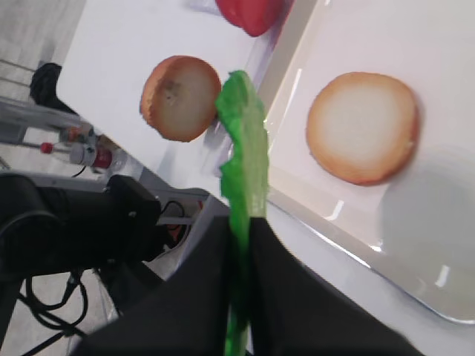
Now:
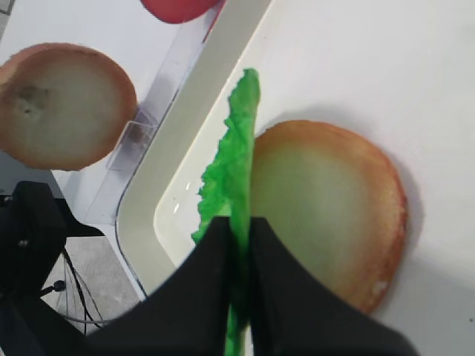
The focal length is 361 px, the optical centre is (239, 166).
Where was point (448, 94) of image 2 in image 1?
[427, 47]
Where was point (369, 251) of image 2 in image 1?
[402, 127]
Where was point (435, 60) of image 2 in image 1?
[417, 32]
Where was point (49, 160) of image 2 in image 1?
[176, 132]
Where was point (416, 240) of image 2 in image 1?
[424, 121]
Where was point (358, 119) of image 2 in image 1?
[380, 69]
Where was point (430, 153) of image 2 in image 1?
[423, 77]
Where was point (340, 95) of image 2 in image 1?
[368, 59]
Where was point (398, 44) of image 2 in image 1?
[396, 28]
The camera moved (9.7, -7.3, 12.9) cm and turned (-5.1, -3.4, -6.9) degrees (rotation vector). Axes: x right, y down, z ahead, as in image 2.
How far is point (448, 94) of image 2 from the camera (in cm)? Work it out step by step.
In image 1: (427, 47)
Lens distortion: small
With the camera's turn undone = (427, 47) rotated by (5.1, 3.4, 6.9) degrees = (478, 32)
Shift in y = 32 - 94 = -62 px
Pixels from centre = 32 - 166 = -134 px
Depth = (focal length × move down - pixels from centre × move ahead) / shift = (361 × (-7.3) - (-134) × 12.9) / (-62) = (-2635.3 - (-1728.6)) / (-62) = -906.7 / (-62) = 14.6 cm
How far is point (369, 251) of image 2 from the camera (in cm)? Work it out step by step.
In image 1: (402, 127)
Lens distortion: small
With the camera's turn undone = (402, 127) rotated by (5.1, 3.4, 6.9) degrees = (436, 115)
Shift in y = 115 - 251 = -136 px
Pixels from centre = 115 - 166 = -51 px
Depth = (focal length × move down - pixels from centre × move ahead) / shift = (361 × (-7.3) - (-51) × 12.9) / (-136) = (-2635.3 - (-657.9)) / (-136) = -1977.4 / (-136) = 14.5 cm
